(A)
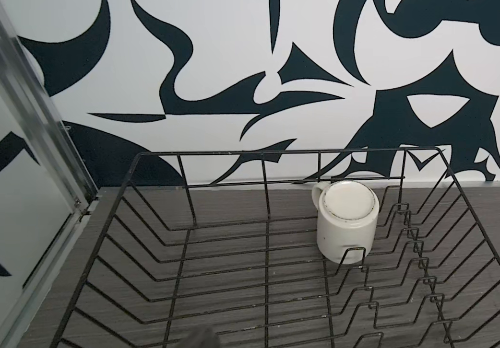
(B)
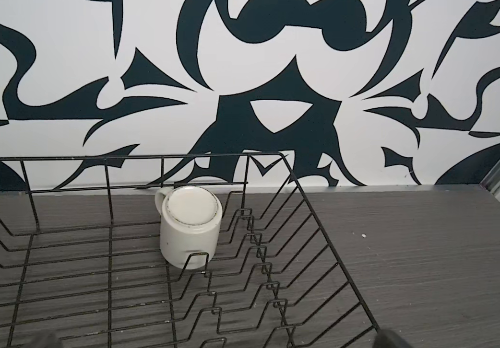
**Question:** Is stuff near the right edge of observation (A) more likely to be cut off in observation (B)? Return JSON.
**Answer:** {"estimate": "no"}

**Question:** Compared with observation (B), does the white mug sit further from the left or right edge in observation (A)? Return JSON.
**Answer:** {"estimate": "left"}

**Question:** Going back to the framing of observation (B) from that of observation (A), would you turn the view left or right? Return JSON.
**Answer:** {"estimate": "right"}

